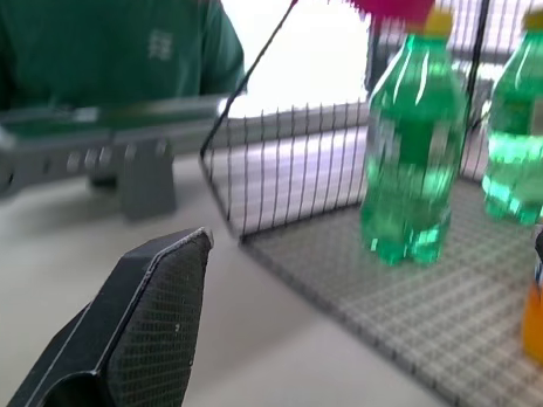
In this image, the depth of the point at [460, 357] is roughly 21 centimeters.
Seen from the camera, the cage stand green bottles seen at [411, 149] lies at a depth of 28 centimeters.
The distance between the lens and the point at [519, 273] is 29 centimeters.
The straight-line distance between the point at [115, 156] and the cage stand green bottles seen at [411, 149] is 21 centimeters.
